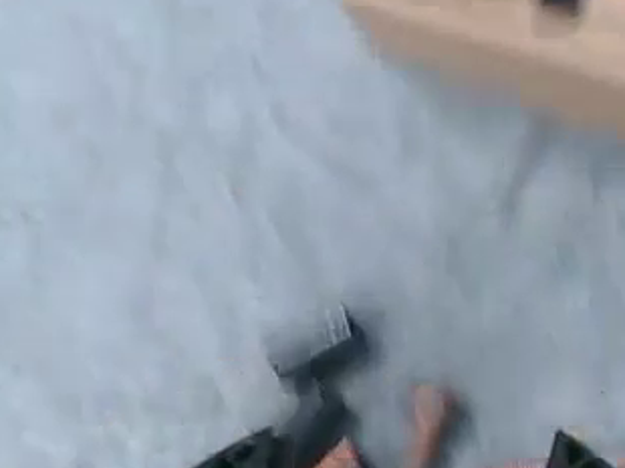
- If I'm looking through this camera, how far away is the spot at x=269, y=109 in centimeters? Digits only.
= 36.6
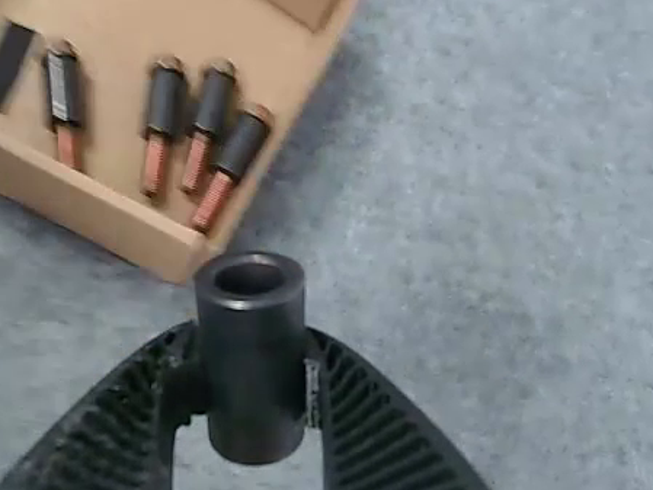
- If I'm looking through this camera, how far away is the spot at x=423, y=326 in centimeters? Digits only.
= 36.6
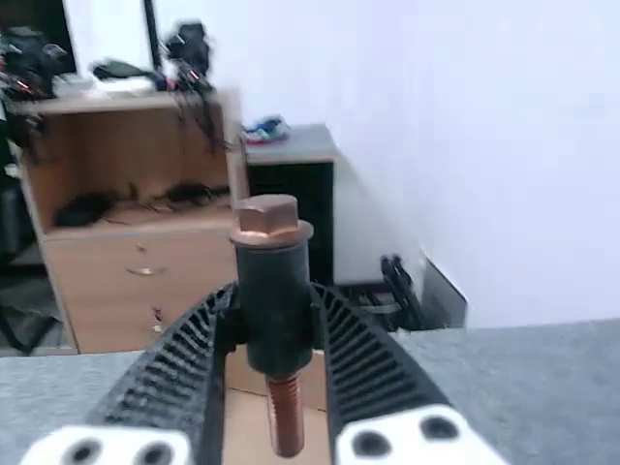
- If I'm looking through this camera, how far away is the spot at x=312, y=77 in centimeters? Digits only.
= 150.8
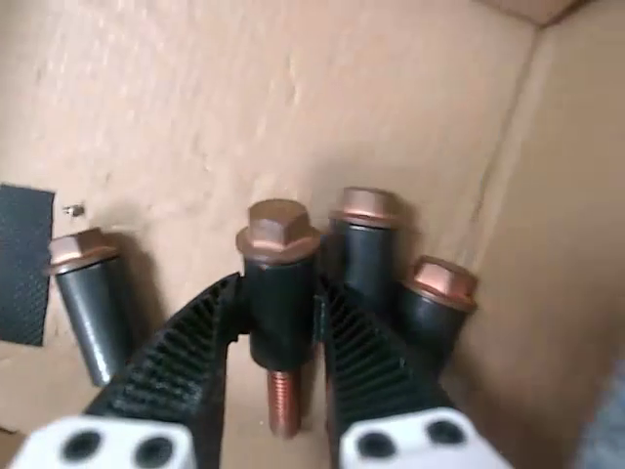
- If I'm looking through this camera, how far away is the spot at x=418, y=242 in centimeters? Digits only.
= 12.0
